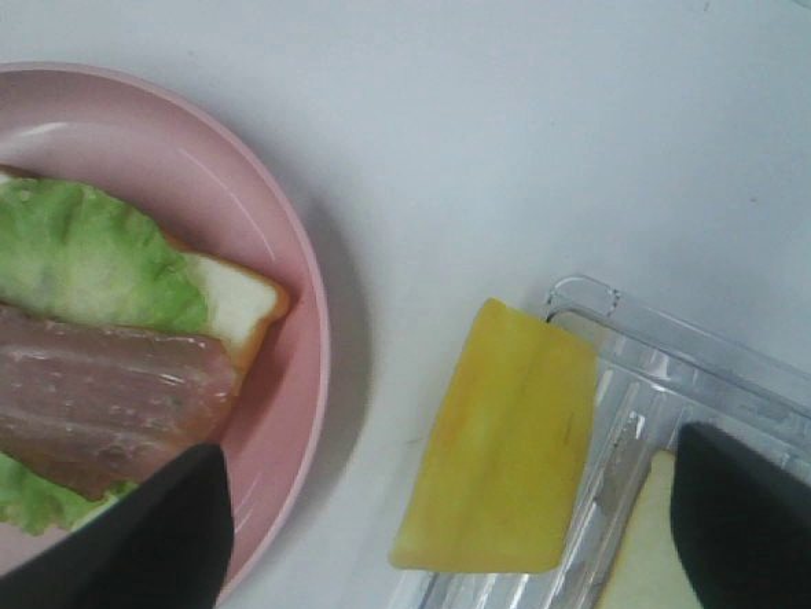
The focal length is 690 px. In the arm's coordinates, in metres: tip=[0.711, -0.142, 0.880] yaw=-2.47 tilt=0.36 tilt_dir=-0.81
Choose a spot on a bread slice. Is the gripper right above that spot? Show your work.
Bread slice: at (245, 301)
Going straight down, the gripper lands at: (442, 407)
Offset right in the image: about -0.068 m
Offset up in the image: about 0.032 m
Image right, in the arm's axes = (cos(yaw), sin(yaw)) = (cos(-2.47), sin(-2.47)) = (-0.783, -0.622)
Image up, in the arm's axes = (-sin(yaw), cos(yaw)) = (0.622, -0.783)
Move = offset right * image right + offset up * image up = -0.068 * (-0.783, -0.622) + 0.032 * (0.622, -0.783) = (0.073, 0.017) m
Target = tip + move = (0.711, -0.142) + (0.073, 0.017) = (0.784, -0.125) m
Distance to move = sqrt(0.073^2 + 0.017^2) = 0.075 m
Lined up (within 0.02 m)? 0.075 >= 0.02, so no
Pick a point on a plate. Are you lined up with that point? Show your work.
Plate: at (99, 127)
Going straight down, the gripper lands at: (442, 407)
Offset right in the image: about -0.124 m
Offset up in the image: about 0.095 m
Image right, in the arm's axes = (cos(yaw), sin(yaw)) = (cos(-2.47), sin(-2.47)) = (-0.783, -0.622)
Image up, in the arm's axes = (-sin(yaw), cos(yaw)) = (0.622, -0.783)
Move = offset right * image right + offset up * image up = -0.124 * (-0.783, -0.622) + 0.095 * (0.622, -0.783) = (0.156, 0.003) m
Target = tip + move = (0.711, -0.142) + (0.156, 0.003) = (0.867, -0.139) m
Distance to move = sqrt(0.156^2 + 0.003^2) = 0.156 m
Lined up (within 0.02 m)? 0.156 >= 0.02, so no
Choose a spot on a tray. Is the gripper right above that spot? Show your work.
Tray: at (670, 374)
Going straight down, the gripper lands at: (442, 407)
Offset right in the image: about 0.087 m
Offset up in the image: about 0.005 m
Image right, in the arm's axes = (cos(yaw), sin(yaw)) = (cos(-2.47), sin(-2.47)) = (-0.783, -0.622)
Image up, in the arm's axes = (-sin(yaw), cos(yaw)) = (0.622, -0.783)
Move = offset right * image right + offset up * image up = 0.087 * (-0.783, -0.622) + 0.005 * (0.622, -0.783) = (-0.065, -0.058) m
Target = tip + move = (0.711, -0.142) + (-0.065, -0.058) = (0.646, -0.200) m
Distance to move = sqrt((-0.065)^2 + (-0.058)^2) = 0.087 m
Lined up (within 0.02 m)? 0.087 >= 0.02, so no
